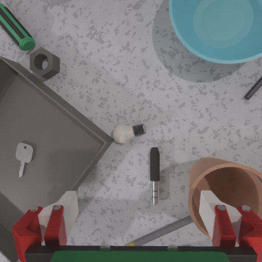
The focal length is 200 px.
distance from camera to the bulb at column 127, row 132: 23.0 cm
the nut at column 39, row 60 distance from viewpoint: 25.8 cm
the bowl at column 219, row 28 depth estimate: 22.1 cm
distance between the cup at column 224, row 186 and the spot at column 110, row 182: 13.9 cm
the cup at column 224, row 186 camera depth: 22.9 cm
dist the bowl at column 219, row 28 to the nut at column 39, row 60: 22.4 cm
the tray at column 49, row 143 observed depth: 26.7 cm
